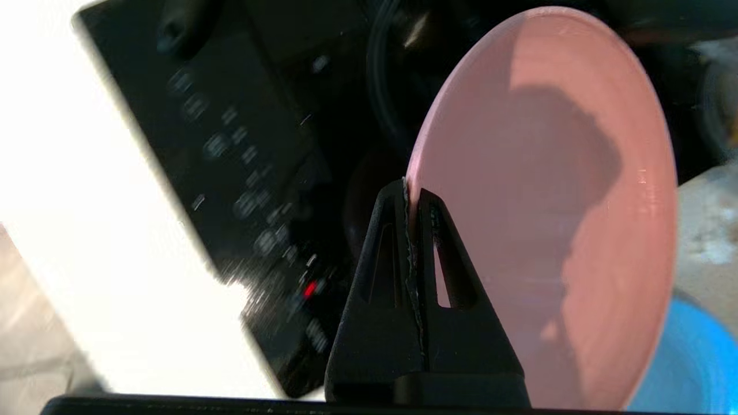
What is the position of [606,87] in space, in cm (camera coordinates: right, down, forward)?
(12.7, -6.8, 19.6)

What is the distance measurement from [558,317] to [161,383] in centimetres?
28.0

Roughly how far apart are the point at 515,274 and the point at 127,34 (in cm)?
30.8

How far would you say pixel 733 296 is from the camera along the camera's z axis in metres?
0.341

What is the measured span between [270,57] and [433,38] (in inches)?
4.79

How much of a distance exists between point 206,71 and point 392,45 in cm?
13.8

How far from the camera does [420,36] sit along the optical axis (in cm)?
27.2

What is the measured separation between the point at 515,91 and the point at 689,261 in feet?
0.937

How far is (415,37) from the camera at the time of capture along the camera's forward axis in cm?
27.1

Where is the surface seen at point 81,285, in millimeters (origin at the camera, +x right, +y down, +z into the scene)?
(-208, 51, 264)

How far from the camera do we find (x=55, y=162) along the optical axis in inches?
10.36

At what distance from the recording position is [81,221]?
0.868ft

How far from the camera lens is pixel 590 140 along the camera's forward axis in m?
0.207

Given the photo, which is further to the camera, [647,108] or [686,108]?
[686,108]

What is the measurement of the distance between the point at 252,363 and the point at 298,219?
0.117 metres

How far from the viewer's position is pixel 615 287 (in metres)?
0.220

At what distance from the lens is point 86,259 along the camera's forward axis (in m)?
0.265

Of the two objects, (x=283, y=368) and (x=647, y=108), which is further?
(x=283, y=368)

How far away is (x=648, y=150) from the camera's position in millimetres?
214

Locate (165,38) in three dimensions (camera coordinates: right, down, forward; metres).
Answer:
(-0.149, -0.128, 0.267)
